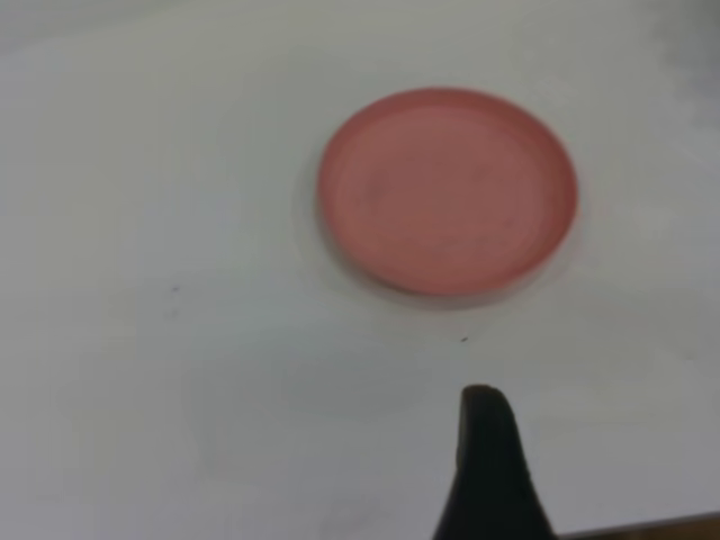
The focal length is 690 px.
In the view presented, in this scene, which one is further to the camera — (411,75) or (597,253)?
(411,75)

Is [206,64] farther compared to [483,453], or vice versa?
[206,64]

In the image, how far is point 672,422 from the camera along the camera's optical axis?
45.6cm

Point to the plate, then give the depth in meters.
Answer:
(449,189), 0.545 meters

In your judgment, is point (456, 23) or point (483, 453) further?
point (456, 23)

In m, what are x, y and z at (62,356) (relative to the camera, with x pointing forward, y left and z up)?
(0.477, 0.209, -0.053)

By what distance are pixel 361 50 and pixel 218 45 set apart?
5.09 inches

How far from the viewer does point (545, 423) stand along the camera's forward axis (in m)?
0.455

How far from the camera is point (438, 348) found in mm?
481

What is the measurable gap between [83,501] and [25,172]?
273 millimetres

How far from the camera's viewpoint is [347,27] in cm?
64.1

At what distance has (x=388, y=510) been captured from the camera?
427 millimetres

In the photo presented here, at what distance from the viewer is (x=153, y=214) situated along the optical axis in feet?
1.758

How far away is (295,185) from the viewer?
21.70 inches

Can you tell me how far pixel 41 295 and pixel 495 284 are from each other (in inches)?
12.91

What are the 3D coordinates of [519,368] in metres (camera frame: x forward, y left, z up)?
(0.474, -0.104, -0.062)

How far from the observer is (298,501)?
1.407 ft

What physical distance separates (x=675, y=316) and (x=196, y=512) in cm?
35.1
